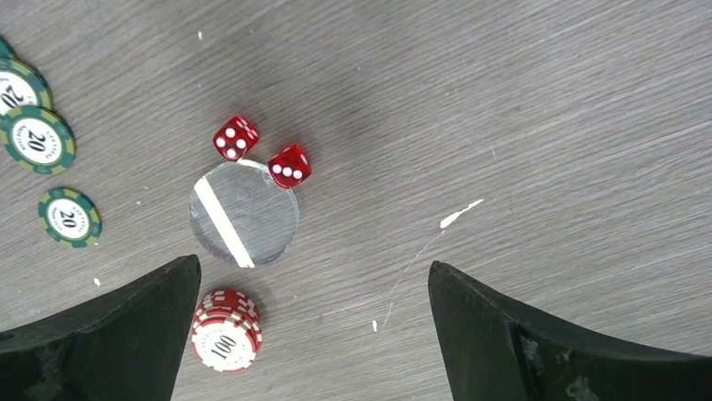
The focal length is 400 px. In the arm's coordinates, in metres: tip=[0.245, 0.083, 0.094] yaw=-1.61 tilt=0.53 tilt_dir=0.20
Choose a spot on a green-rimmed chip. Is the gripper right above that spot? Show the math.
Green-rimmed chip: pixel (38, 139)
Where the gripper would land: (334, 200)
Offset right in the image ~ -0.167 m
Offset up in the image ~ 0.032 m
Image right, in the arm's axes = (cos(yaw), sin(yaw)) = (cos(-1.61), sin(-1.61)) = (-0.039, -0.999)
Image up, in the arm's axes = (-sin(yaw), cos(yaw)) = (0.999, -0.039)
Move = offset right * image right + offset up * image up = -0.167 * (-0.039, -0.999) + 0.032 * (0.999, -0.039) = (0.038, 0.166) m
Goal = tip + move = (0.245, 0.083) + (0.038, 0.166) = (0.283, 0.249) m
Length of the move = sqrt(0.038**2 + 0.166**2) = 0.170 m
Lined up (within 0.02 m)? 0.170 >= 0.02, so no
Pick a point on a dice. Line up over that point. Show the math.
Dice: pixel (236, 139)
Where the gripper would land: (334, 200)
Offset right in the image ~ -0.047 m
Offset up in the image ~ 0.036 m
Image right, in the arm's axes = (cos(yaw), sin(yaw)) = (cos(-1.61), sin(-1.61)) = (-0.039, -0.999)
Image up, in the arm's axes = (-sin(yaw), cos(yaw)) = (0.999, -0.039)
Move = offset right * image right + offset up * image up = -0.047 * (-0.039, -0.999) + 0.036 * (0.999, -0.039) = (0.038, 0.046) m
Goal = tip + move = (0.245, 0.083) + (0.038, 0.046) = (0.283, 0.129) m
Length of the move = sqrt(0.038**2 + 0.046**2) = 0.060 m
Lined up before the move (within 0.02 m)? 0.060 >= 0.02, so no
